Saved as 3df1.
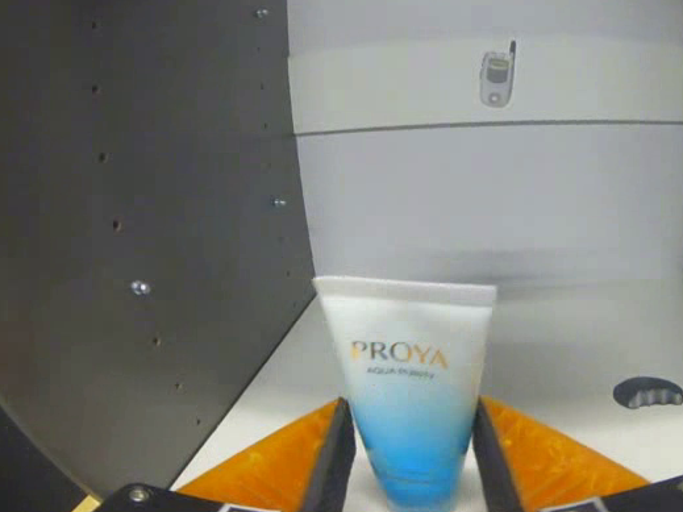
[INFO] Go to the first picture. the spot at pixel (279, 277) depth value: 0.318 m.
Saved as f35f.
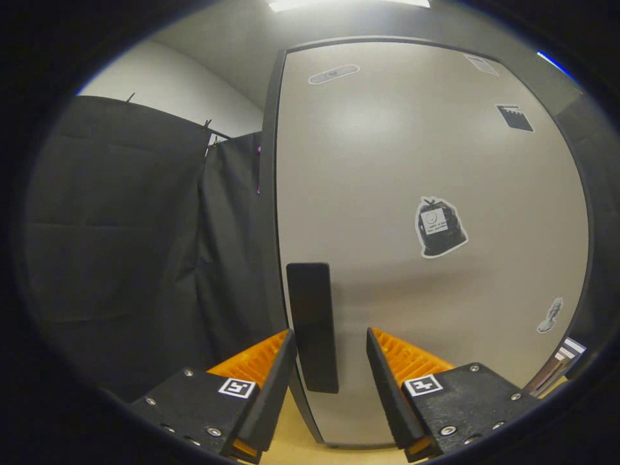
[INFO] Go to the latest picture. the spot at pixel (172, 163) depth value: 0.856 m.
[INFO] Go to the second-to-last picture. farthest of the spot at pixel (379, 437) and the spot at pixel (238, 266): The spot at pixel (238, 266).
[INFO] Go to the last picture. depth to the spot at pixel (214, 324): 0.906 m.
